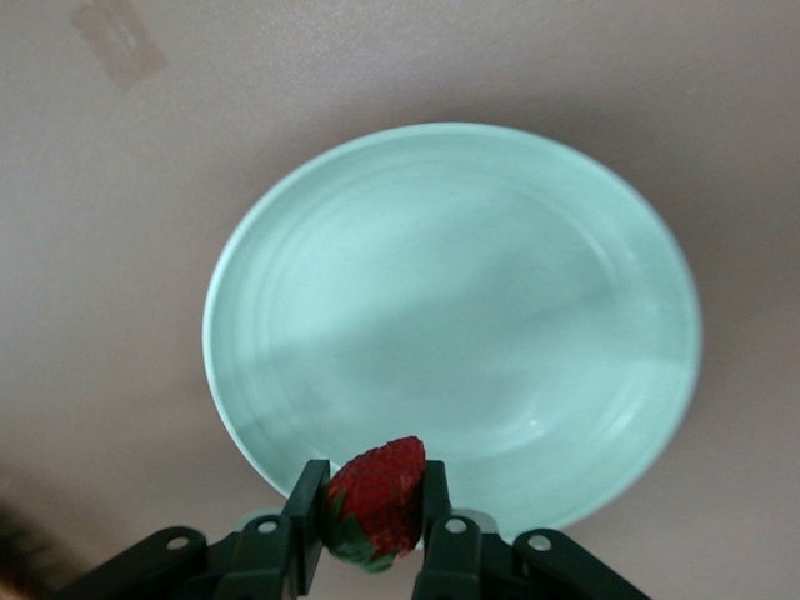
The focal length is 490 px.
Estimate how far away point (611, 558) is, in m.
0.272
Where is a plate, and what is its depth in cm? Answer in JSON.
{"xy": [459, 286], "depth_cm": 20.4}
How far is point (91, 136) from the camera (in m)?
0.187
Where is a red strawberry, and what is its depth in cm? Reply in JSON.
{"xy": [373, 511], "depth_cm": 13.0}
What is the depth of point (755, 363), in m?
0.218
